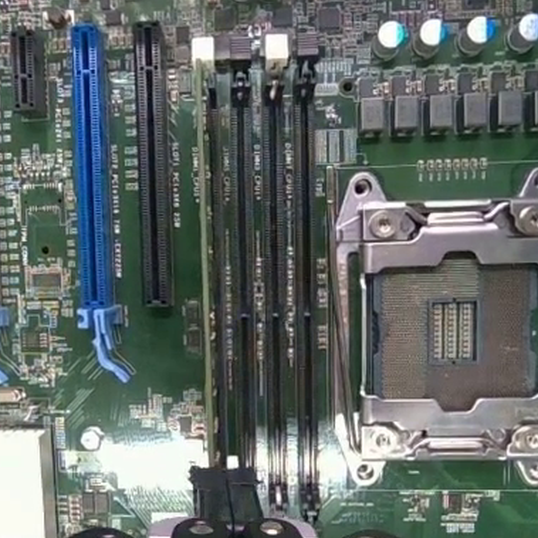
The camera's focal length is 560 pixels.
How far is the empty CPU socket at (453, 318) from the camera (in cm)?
18.0
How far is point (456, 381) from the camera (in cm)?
18.1
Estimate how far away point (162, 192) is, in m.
0.185
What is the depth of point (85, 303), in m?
0.184
